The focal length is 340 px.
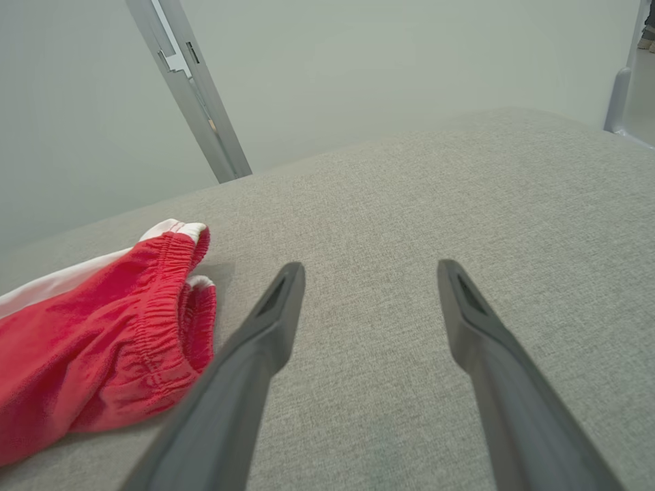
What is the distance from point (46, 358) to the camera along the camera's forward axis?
7.22 inches

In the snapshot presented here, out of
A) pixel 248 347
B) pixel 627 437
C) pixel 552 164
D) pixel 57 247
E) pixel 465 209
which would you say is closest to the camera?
pixel 248 347

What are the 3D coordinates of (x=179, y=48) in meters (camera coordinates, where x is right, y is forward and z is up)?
(-0.254, 0.593, 0.340)

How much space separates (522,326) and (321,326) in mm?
114

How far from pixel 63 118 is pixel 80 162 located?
3.27 inches

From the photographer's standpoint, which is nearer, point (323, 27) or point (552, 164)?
point (552, 164)

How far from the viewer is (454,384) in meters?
0.162

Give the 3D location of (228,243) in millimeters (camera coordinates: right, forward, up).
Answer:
(-84, 297, 2)

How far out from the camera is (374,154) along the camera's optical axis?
38.7 cm

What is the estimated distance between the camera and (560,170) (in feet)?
0.896

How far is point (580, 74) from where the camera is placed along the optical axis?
74.5 cm

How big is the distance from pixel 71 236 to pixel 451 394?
0.449m

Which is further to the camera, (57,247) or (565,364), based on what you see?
(57,247)

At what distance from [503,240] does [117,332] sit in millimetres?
242

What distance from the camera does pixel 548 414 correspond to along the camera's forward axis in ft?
0.191

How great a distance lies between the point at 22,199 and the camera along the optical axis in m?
0.687

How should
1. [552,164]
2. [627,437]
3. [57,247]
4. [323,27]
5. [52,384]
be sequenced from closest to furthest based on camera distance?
[627,437], [52,384], [552,164], [57,247], [323,27]

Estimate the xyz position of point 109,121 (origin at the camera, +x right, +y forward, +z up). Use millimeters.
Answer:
(-396, 640, 227)

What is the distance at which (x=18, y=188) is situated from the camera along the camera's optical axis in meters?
0.674

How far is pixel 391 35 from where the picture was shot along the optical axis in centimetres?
63.4

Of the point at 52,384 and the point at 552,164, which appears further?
the point at 552,164

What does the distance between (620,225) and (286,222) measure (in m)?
0.252
